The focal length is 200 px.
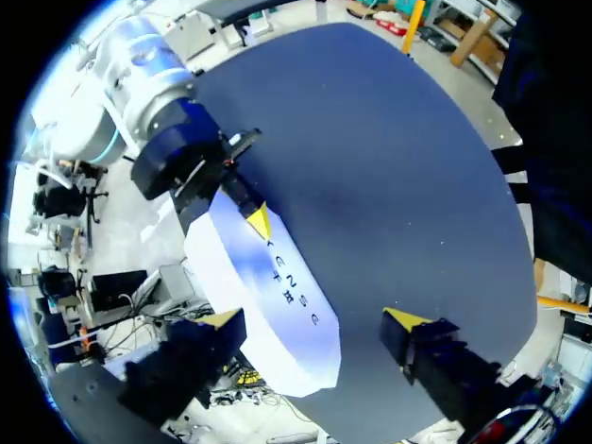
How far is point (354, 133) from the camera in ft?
1.09

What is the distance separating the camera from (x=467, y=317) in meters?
0.25

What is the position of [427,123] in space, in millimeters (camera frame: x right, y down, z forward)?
(269, -216, 312)

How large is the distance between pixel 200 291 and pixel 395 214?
1147mm

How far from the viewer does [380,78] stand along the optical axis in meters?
0.34

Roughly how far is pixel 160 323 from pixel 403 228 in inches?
53.85

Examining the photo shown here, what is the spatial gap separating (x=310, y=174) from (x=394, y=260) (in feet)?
0.67

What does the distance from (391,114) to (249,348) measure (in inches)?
17.46

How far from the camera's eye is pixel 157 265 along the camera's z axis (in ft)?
4.16

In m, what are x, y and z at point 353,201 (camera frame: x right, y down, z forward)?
(0.095, -0.035, 0.319)

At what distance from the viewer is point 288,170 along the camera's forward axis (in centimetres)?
34.4

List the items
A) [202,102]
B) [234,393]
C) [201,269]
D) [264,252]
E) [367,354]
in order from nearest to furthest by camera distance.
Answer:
[201,269]
[264,252]
[367,354]
[202,102]
[234,393]

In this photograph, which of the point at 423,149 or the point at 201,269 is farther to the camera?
the point at 423,149

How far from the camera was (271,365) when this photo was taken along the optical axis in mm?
138

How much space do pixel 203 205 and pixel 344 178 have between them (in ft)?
0.90

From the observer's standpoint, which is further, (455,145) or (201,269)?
(455,145)

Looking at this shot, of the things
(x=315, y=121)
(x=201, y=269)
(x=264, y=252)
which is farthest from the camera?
(x=315, y=121)

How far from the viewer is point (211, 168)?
0.18 metres

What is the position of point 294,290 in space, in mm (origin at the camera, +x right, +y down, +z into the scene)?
(-3, 77, 214)

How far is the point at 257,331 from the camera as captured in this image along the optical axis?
145 millimetres

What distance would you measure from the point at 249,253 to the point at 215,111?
15.43 inches

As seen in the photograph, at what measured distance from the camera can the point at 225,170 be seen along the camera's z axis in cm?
18.8
